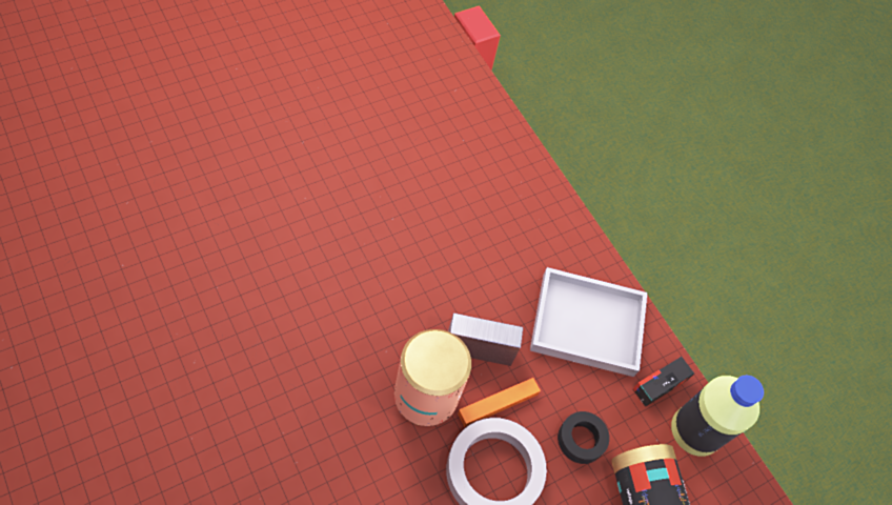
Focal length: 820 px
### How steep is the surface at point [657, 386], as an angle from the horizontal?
about 0 deg

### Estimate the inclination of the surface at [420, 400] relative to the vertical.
about 0 deg

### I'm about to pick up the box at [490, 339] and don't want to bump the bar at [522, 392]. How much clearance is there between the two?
about 2.7 cm

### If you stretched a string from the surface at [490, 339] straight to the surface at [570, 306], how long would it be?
about 14.4 cm

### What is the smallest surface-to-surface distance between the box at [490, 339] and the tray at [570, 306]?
about 2.0 cm

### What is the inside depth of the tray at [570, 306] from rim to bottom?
about 1.5 cm

